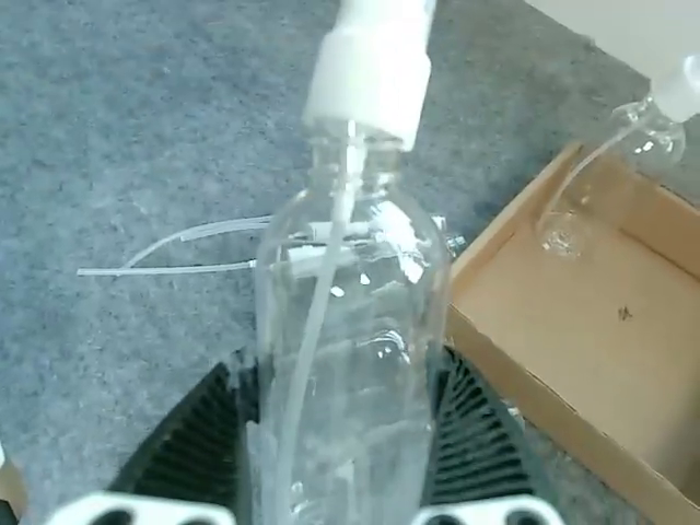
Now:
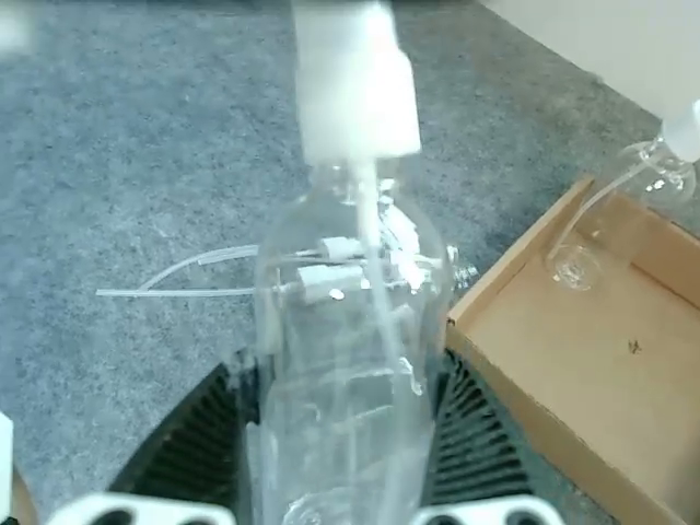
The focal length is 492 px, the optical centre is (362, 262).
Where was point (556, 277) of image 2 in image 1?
[545, 245]
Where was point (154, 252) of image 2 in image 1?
[136, 229]
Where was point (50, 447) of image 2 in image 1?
[38, 429]
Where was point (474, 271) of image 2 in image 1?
[461, 240]
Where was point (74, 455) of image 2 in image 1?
[62, 436]
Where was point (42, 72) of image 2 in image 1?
[15, 47]
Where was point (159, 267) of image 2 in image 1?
[141, 245]
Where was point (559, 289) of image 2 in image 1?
[548, 257]
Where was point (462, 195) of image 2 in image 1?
[450, 164]
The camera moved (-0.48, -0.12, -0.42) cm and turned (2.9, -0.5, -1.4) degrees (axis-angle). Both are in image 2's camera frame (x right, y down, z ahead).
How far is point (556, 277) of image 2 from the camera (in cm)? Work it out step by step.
Match in image 1: (545, 245)
Lens distortion: small
Without the rotation = (545, 245) rotated by (-2.9, 0.5, 1.4) degrees = (550, 274)
Parallax in x = 550 − 556 = -6 px, too small to triangulate
Depth ≈ 30.5 cm
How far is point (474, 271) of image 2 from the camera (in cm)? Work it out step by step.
Match in image 1: (461, 240)
Lens distortion: small
Without the rotation = (461, 240) rotated by (-2.9, 0.5, 1.4) degrees = (466, 267)
Parallax in x = 466 − 474 = -8 px, too small to triangulate
Depth ≈ 30.2 cm
